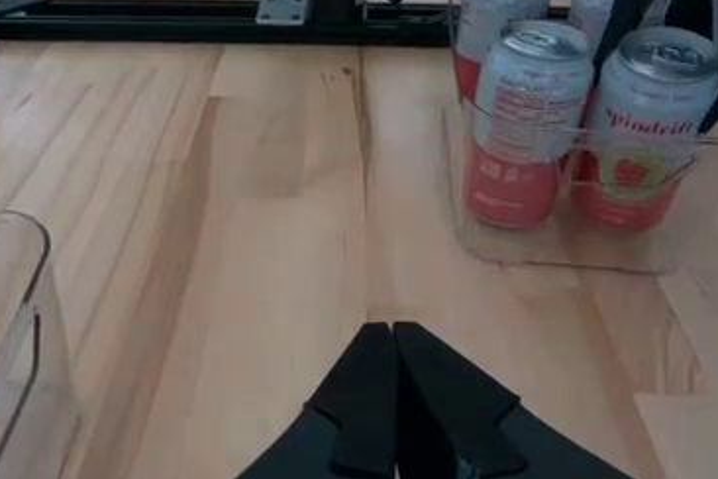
longest dimension the gripped can at column 526, row 108

12.5 cm

From where this photo was taken, how far away is the gripped can at column 526, row 108?

35.6 cm

What gripper opening do I need for the gripped can at column 526, row 108?

6.2 cm

